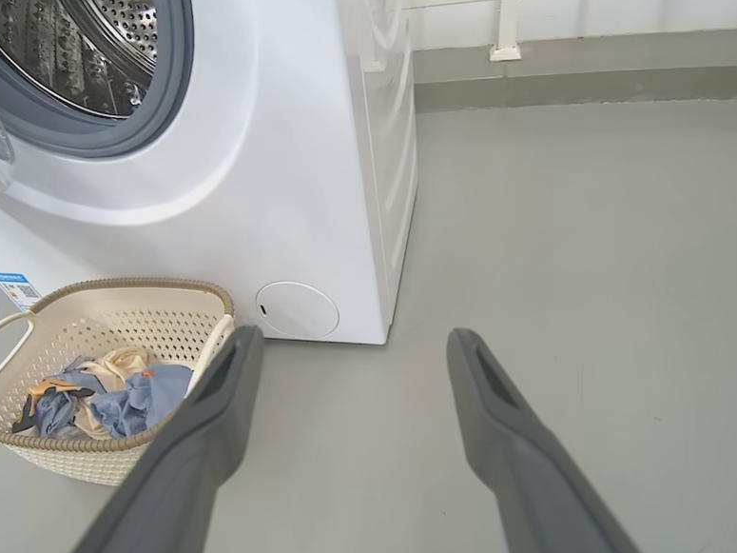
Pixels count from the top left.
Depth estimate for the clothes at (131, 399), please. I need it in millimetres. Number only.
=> 509
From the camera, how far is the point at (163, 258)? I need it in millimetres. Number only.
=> 559
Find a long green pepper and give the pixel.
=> Not in the image.
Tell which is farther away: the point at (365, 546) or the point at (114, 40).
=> point at (114, 40)
